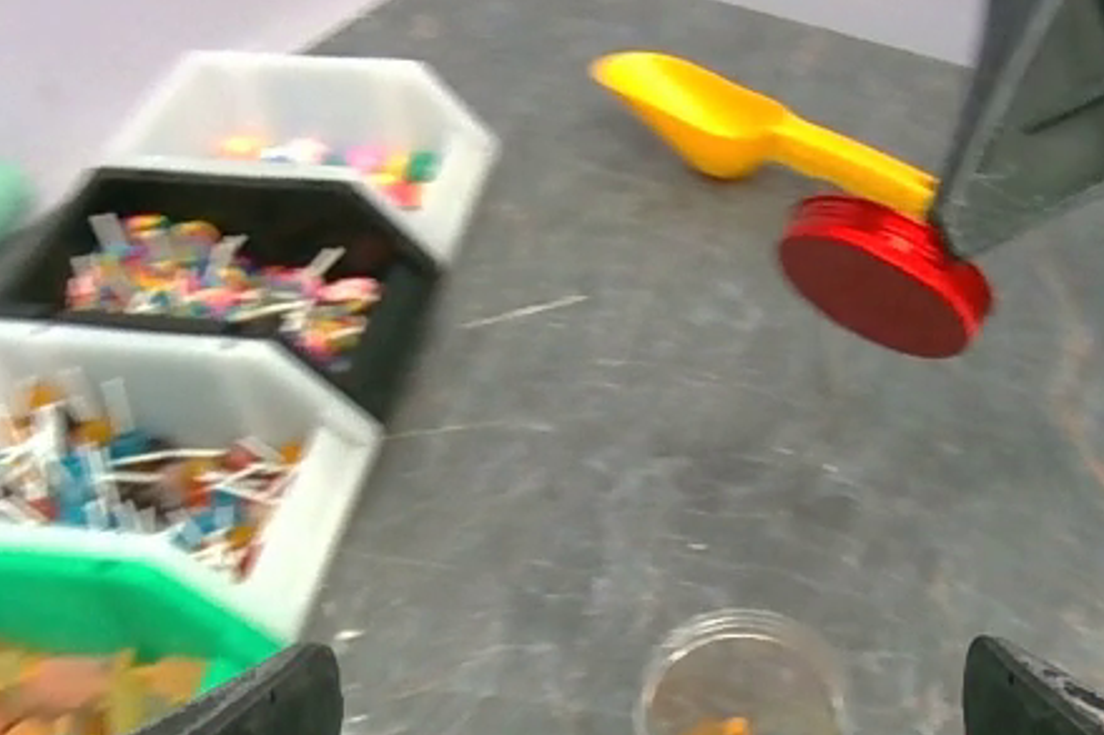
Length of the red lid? 5.9 centimeters.
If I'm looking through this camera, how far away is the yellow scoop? 64.1 centimeters.
